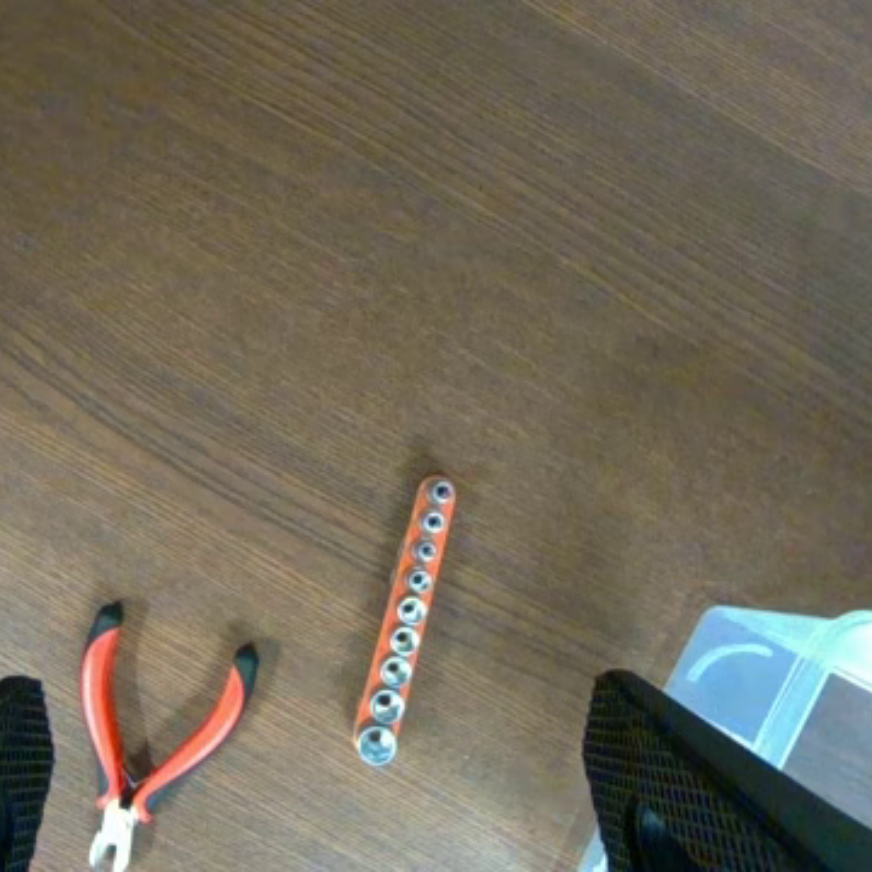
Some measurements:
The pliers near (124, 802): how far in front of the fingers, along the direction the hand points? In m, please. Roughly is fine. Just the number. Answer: 0.15
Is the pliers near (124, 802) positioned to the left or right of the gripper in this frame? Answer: left
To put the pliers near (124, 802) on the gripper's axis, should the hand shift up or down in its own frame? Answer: down
